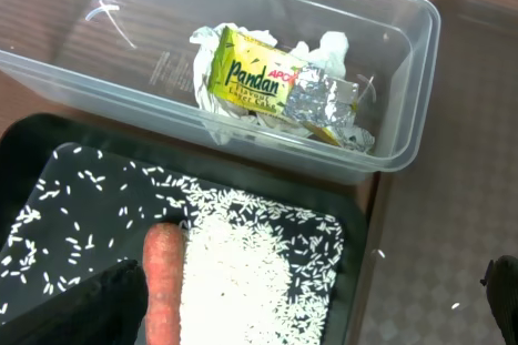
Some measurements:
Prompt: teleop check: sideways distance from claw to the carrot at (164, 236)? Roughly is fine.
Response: 4in to the left

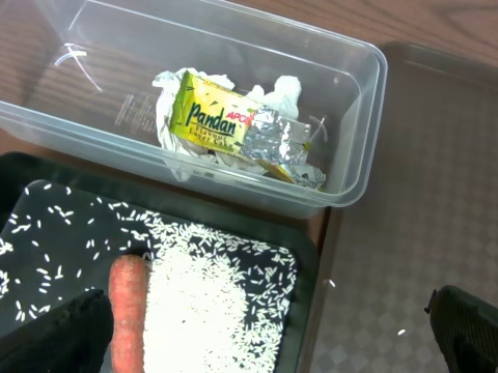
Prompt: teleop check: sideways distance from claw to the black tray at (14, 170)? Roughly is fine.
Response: 8in to the left

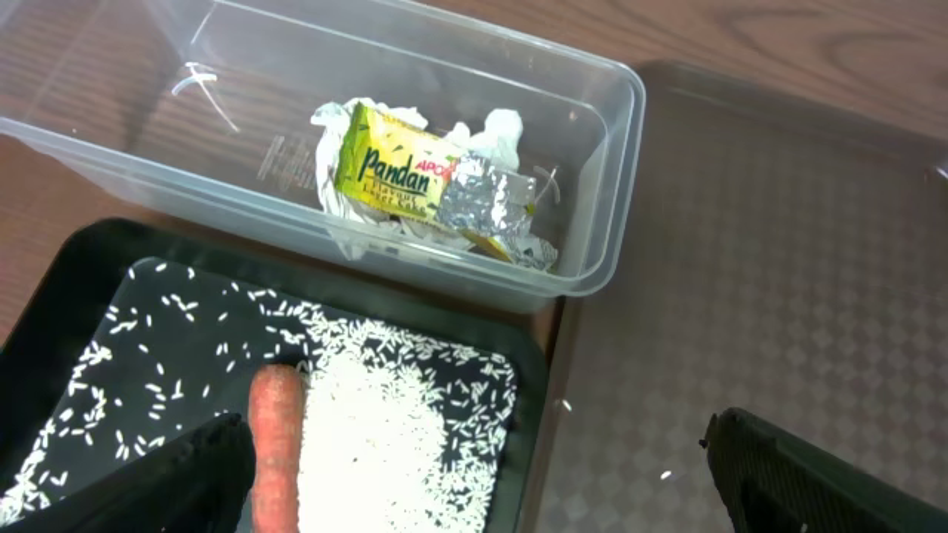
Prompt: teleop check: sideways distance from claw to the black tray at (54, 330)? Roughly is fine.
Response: 9in to the left

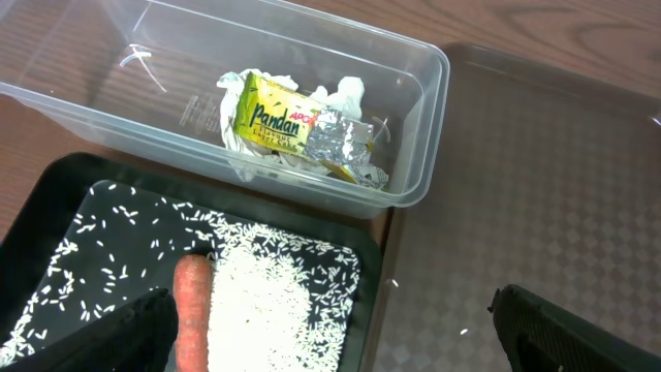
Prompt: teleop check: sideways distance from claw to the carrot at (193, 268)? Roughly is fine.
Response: 4in to the left

